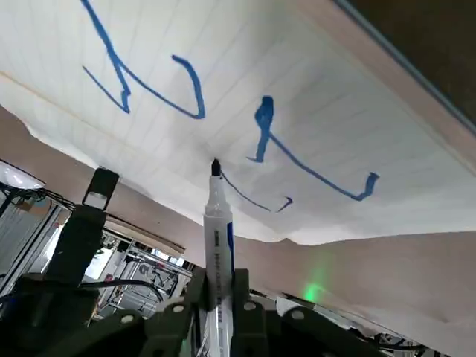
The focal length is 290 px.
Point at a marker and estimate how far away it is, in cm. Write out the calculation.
Position in the image: (219, 217)
Edges: (206, 258), (233, 257)
Span in pixels = √((233 - 206)² + (258 - 257)²) = 27 px
Real span ≈ 1.3 cm
Distance = focal length × real span / span in pixels = 290 × 1.3 / 27 = 14.0 cm
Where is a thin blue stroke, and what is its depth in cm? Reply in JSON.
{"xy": [117, 65], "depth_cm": 10.0}
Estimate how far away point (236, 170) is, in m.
0.144
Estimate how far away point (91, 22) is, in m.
0.085
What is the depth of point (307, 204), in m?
0.149
